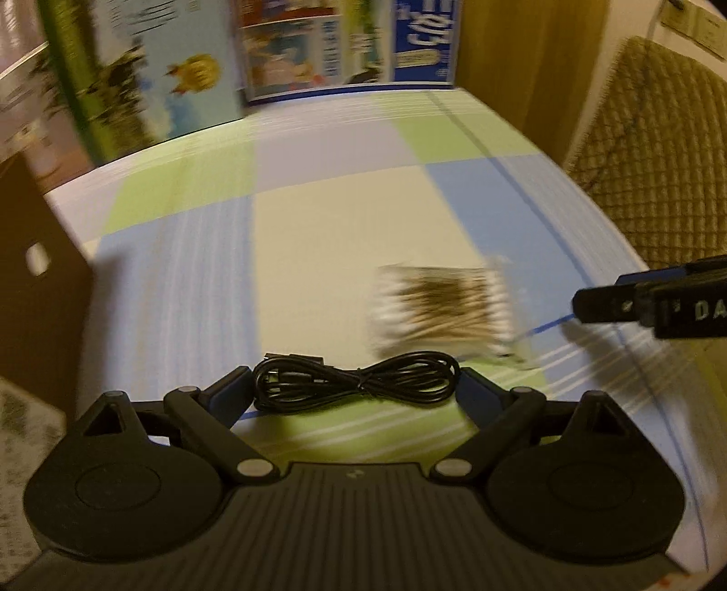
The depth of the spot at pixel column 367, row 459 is 14.5 cm.
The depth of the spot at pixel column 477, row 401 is 11.9 cm.
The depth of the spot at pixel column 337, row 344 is 18.1 cm.
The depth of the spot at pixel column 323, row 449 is 14.8 cm.
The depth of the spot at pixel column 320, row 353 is 17.8 cm.
